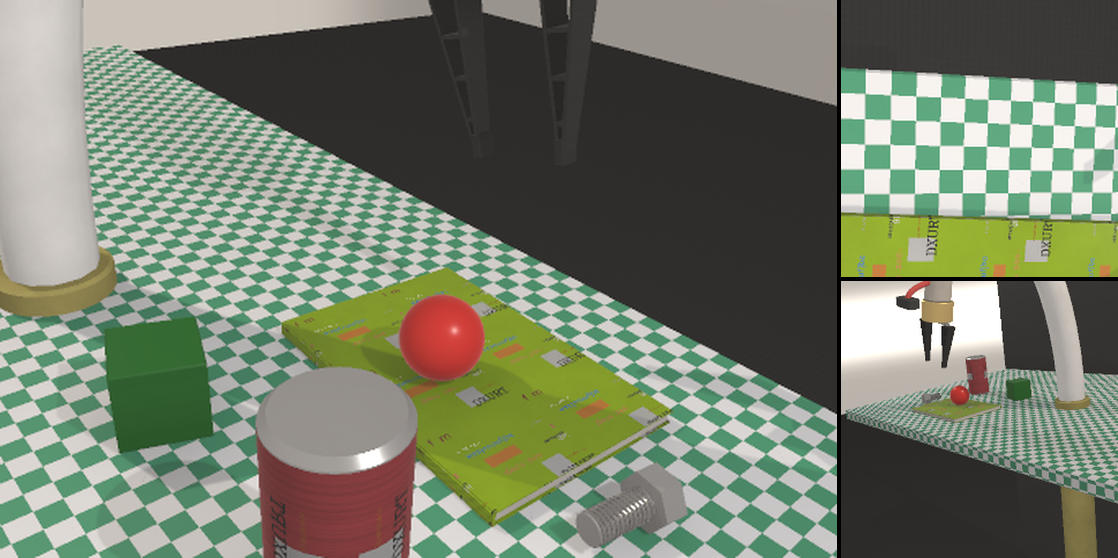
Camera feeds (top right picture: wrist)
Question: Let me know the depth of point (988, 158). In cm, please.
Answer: about 29.9 cm

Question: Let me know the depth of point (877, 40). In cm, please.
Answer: about 118.6 cm

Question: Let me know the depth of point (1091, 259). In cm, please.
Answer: about 30.6 cm

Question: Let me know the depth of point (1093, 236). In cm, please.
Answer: about 30.5 cm

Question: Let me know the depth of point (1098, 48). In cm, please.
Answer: about 130.9 cm

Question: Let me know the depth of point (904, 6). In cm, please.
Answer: about 119.7 cm

